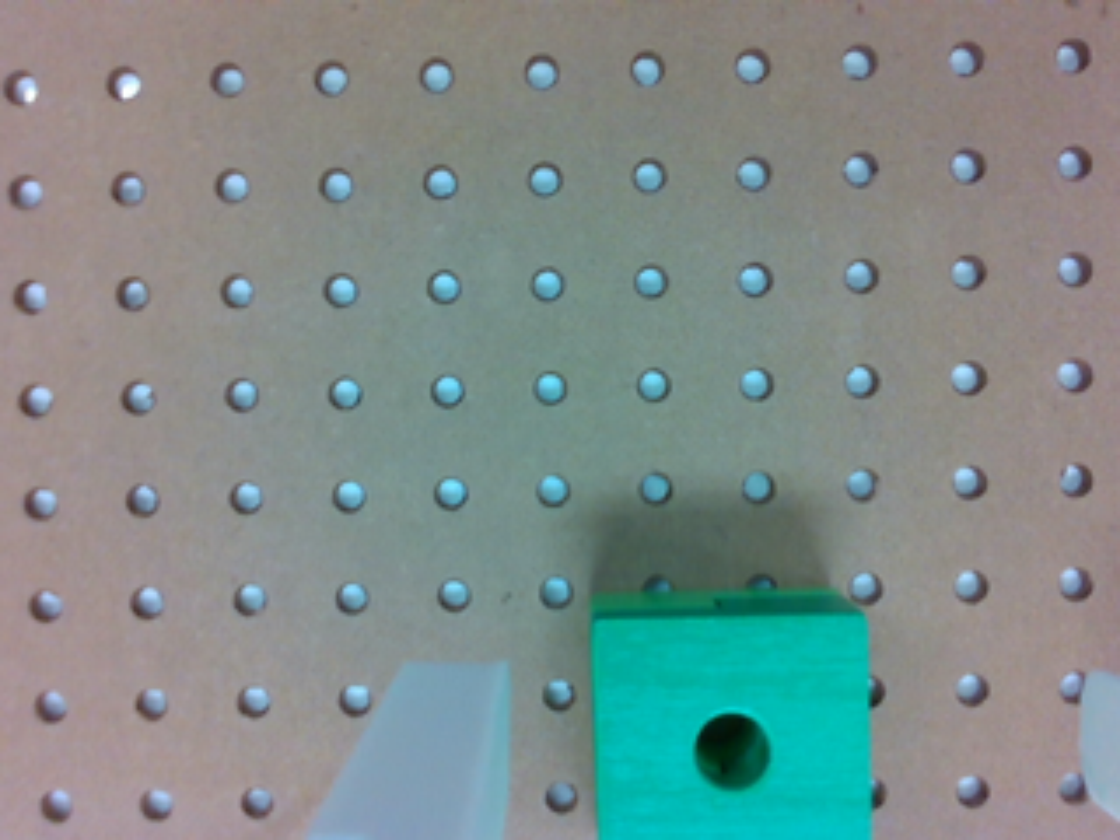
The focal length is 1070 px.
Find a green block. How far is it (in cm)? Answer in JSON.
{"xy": [733, 715], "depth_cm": 25.7}
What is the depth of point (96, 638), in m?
0.268
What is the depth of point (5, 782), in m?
0.270
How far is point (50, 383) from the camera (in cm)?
26.5
